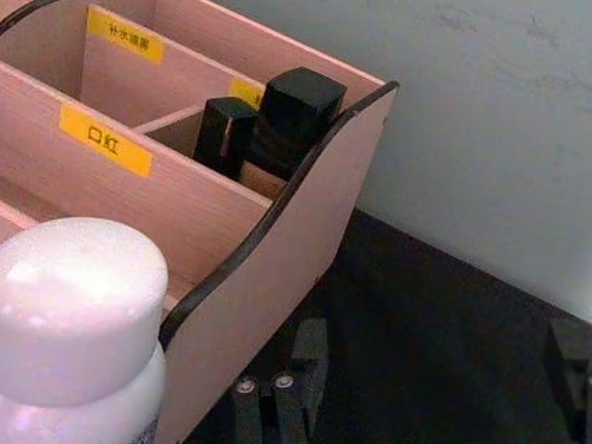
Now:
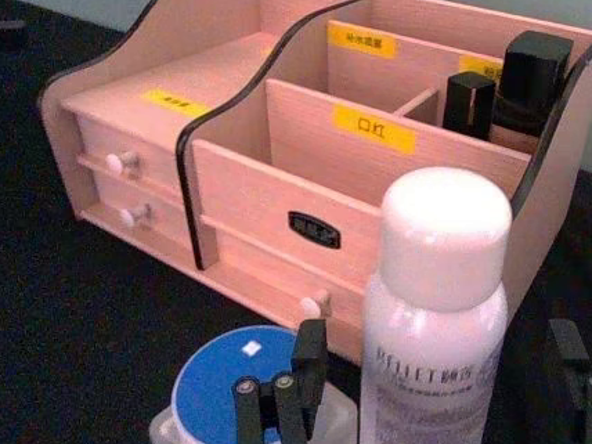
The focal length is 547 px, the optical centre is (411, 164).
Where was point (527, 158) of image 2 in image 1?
[267, 205]
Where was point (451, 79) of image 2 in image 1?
[210, 102]
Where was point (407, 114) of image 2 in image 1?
[154, 131]
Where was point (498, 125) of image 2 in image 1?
[251, 162]
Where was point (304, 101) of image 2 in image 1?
[26, 93]
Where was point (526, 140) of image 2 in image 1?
[277, 183]
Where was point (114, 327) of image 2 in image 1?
out of view
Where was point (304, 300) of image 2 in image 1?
out of view
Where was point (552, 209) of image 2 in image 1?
[307, 256]
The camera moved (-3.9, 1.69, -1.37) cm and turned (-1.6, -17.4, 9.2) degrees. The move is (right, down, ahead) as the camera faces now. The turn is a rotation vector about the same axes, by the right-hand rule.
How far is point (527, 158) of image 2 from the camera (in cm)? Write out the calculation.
Match in image 1: (267, 205)
Lens distortion: small
With the camera's turn undone = (267, 205) rotated by (1.6, 17.4, -9.2) degrees = (443, 197)
Shift in x = 443 - 527 = -84 px
Pixels from centre = 443 - 411 = 32 px
Depth = (focal length × move right - pixels from centre × move ahead) / shift = (547 × (-3.9) - 32 × (-1.37)) / (-84) = (-2133.3 - (-43.84)) / (-84) = -2089.46 / (-84) = 24.9 cm
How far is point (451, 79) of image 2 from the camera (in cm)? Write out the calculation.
Match in image 1: (210, 102)
Lens distortion: small
With the camera's turn undone = (210, 102) rotated by (1.6, 17.4, -9.2) degrees = (376, 109)
Shift in x = 376 - 451 = -75 px
Pixels from centre = 376 - 411 = -35 px
Depth = (focal length × move right - pixels from centre × move ahead) / shift = (547 × (-3.9) - (-35) × (-1.37)) / (-75) = (-2133.3 - 47.95) / (-75) = -2181.25 / (-75) = 29.1 cm
